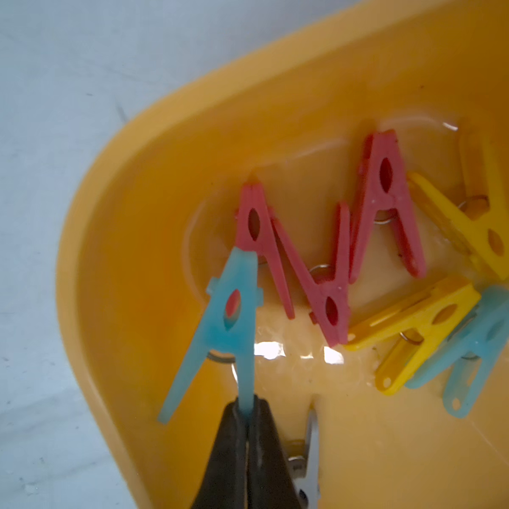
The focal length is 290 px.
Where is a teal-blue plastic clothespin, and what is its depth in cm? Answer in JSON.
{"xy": [476, 342], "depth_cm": 12.4}
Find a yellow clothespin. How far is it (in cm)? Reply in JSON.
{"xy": [423, 319], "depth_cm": 12.2}
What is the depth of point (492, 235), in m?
0.116
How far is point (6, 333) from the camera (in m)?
0.142
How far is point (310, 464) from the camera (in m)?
0.143
